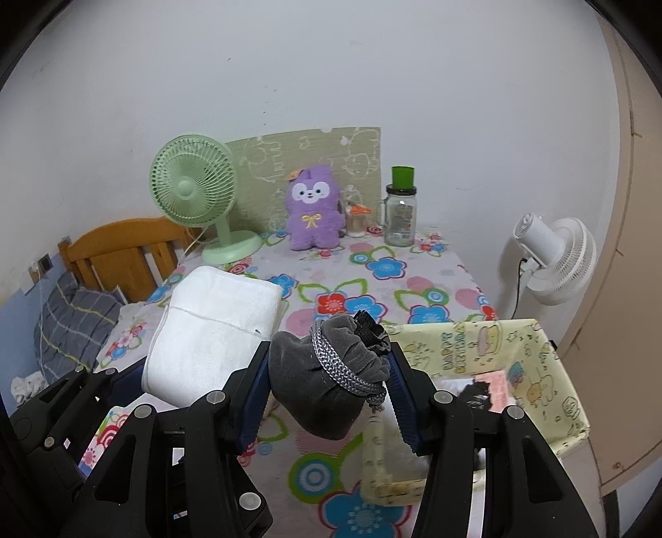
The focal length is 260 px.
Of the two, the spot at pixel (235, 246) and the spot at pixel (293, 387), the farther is the spot at pixel (235, 246).
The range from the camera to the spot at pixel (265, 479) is 0.20m.
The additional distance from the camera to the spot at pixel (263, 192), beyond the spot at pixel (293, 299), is 0.23m.
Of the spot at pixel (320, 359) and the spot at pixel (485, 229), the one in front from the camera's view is the spot at pixel (320, 359).
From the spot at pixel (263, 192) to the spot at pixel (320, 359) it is 0.68m.
